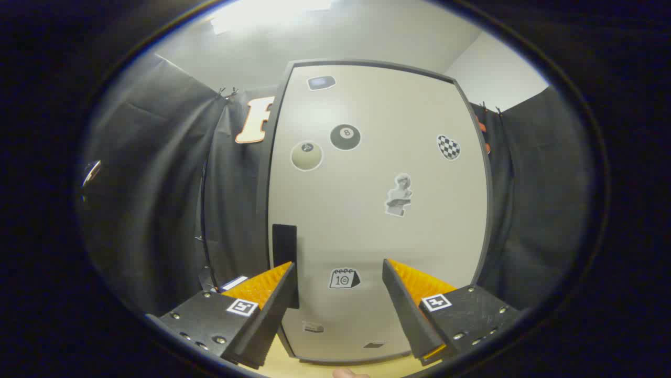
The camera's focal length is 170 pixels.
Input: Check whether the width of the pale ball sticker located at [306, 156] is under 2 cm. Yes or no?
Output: no
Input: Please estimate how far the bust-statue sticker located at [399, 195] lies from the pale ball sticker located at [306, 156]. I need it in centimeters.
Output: about 11.4 cm
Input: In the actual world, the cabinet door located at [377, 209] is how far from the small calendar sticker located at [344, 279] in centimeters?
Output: about 9.7 cm
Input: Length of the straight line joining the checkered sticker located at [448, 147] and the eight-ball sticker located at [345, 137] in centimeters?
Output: about 13.5 cm
